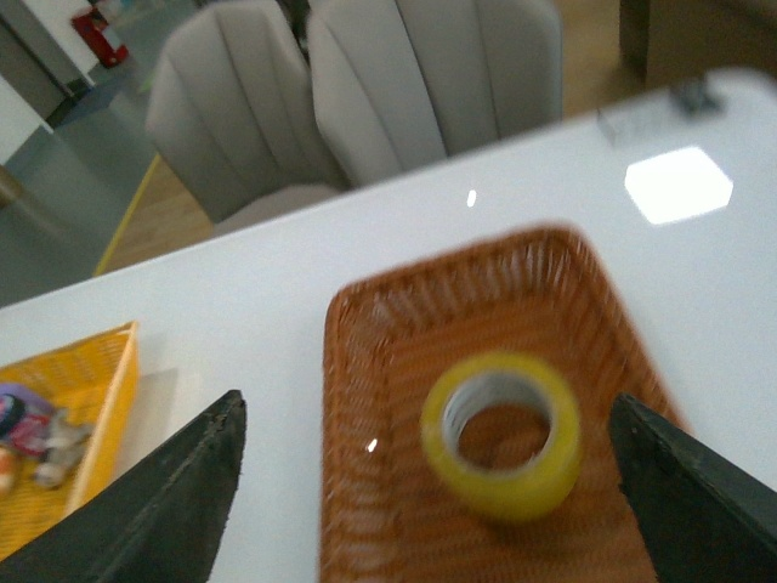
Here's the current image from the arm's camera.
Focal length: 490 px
Q1. Left or right of the claw is the basket near 364,402? Tell me briefly.
A1. Pretty sure it's left.

Q2. How far ahead along the tool axis is the basket near 364,402 from the TCP (cm)? Tell me briefly.
A2. Close to 24.7cm.

